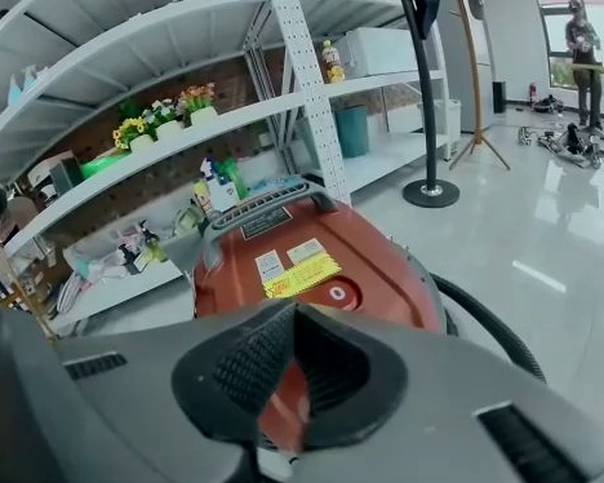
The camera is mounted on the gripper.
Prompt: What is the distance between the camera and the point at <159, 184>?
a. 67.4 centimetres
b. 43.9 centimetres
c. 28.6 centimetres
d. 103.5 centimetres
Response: d

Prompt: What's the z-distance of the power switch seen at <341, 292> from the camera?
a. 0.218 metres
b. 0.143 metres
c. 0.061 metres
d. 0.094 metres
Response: b

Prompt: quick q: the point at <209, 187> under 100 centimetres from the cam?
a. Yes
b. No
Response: a

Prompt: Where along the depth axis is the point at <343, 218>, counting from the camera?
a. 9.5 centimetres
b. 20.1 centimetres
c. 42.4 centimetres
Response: b

